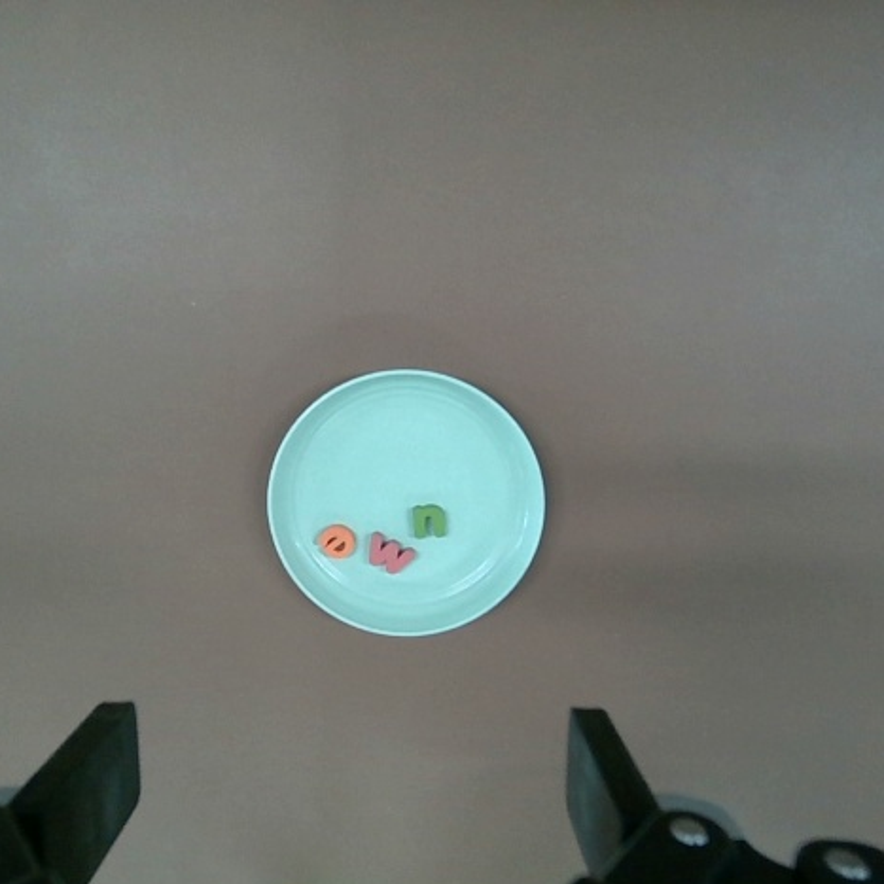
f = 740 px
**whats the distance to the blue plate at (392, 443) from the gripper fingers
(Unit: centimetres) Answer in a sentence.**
The distance from the fingertips to the blue plate at (392, 443) is 37.5 centimetres.

